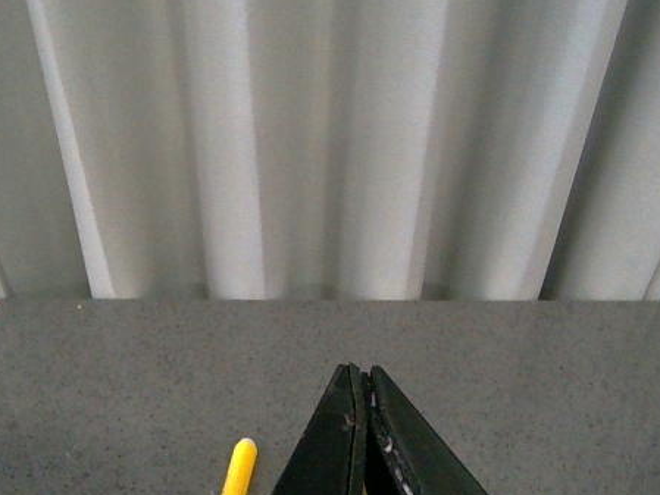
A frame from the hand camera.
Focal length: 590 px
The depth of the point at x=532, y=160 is 0.502m.
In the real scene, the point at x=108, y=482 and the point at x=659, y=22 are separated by 0.524m, point to point.
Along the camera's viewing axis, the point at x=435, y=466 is 0.074m out.
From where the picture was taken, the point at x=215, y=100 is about 0.471m away.
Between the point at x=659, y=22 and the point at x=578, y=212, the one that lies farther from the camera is the point at x=578, y=212.
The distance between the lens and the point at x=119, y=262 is 0.547m.
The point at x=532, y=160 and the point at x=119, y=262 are 0.383m apart.
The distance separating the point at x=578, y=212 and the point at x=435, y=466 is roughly 0.552m.
